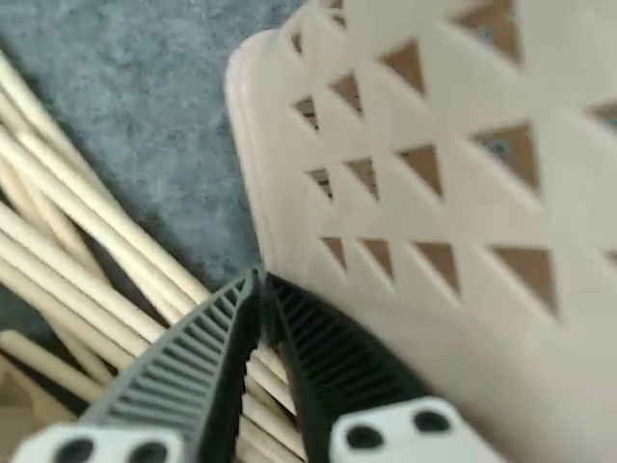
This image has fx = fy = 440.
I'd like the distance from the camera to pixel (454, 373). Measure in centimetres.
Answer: roughly 8.0 cm
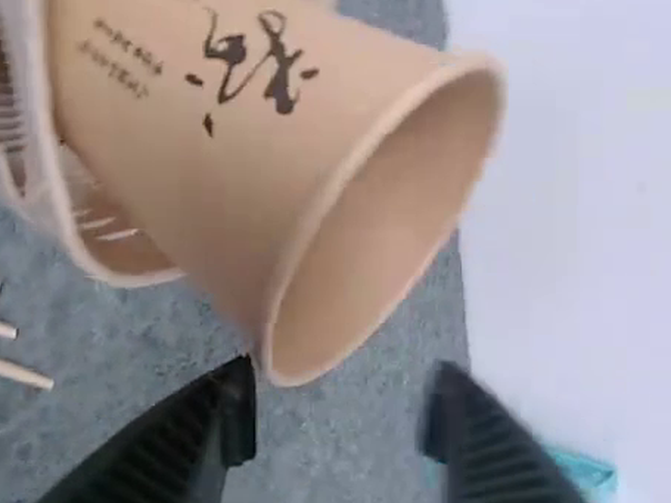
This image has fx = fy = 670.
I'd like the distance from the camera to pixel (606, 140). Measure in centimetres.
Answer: roughly 42.3 cm
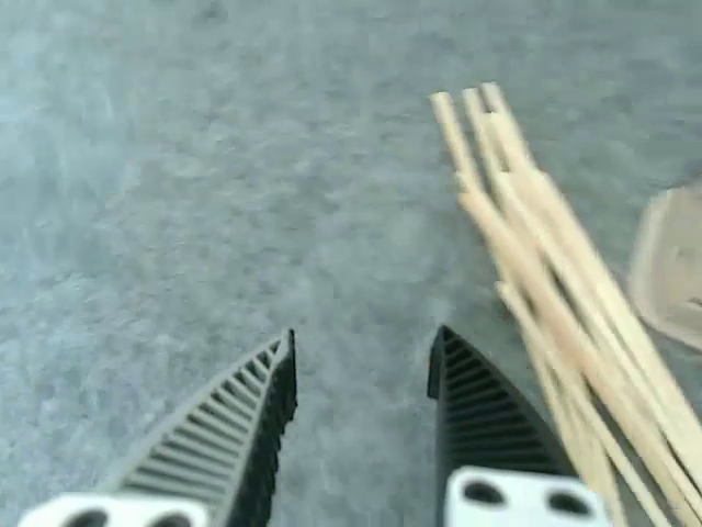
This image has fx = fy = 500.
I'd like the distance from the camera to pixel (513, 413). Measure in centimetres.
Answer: roughly 9.7 cm
